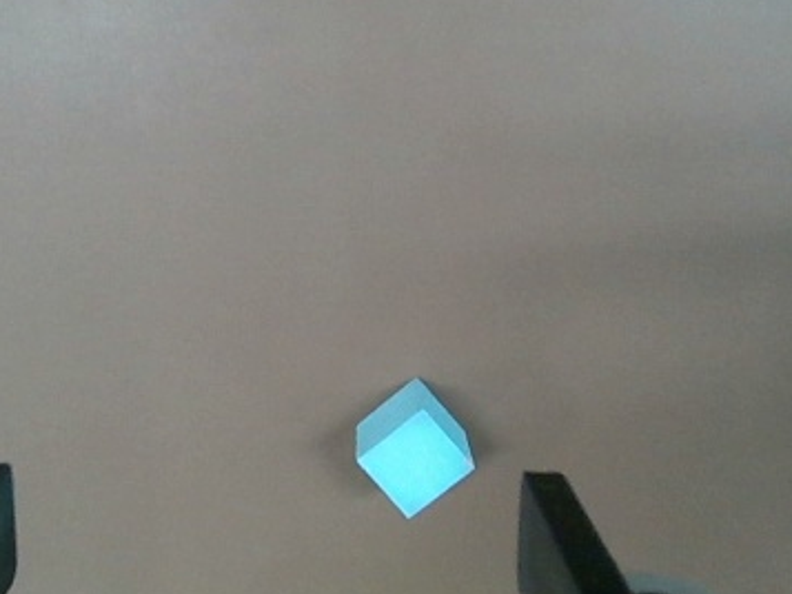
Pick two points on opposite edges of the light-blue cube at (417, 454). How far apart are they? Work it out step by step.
Actual size ≈ 7.5 cm
Endpoints: (379, 408), (447, 490)
Apparent size = √((447 − 379)² + (490 − 408)²) = 107 px
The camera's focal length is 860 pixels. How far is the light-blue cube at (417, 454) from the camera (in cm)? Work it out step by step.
Depth = focal length × actual size ÷ apparent size = 860 × 7.5 ÷ 107 = 60.3 cm
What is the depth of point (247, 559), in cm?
68.6
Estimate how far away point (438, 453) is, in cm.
60.3
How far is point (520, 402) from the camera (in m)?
0.66
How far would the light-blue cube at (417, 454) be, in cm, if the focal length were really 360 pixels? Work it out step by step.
Depth = focal length × actual size ÷ apparent size = 360 × 7.5 ÷ 107 = 25.2 cm
